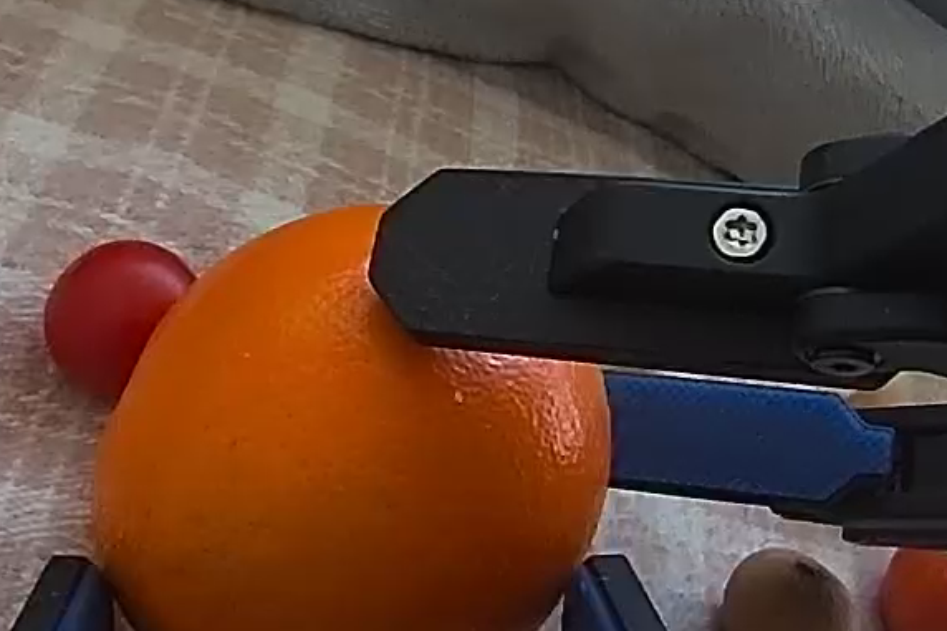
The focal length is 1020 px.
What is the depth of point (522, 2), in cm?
25.1
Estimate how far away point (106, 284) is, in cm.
15.0
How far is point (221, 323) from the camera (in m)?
0.11
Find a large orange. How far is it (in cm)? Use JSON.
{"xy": [345, 517], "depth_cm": 10.1}
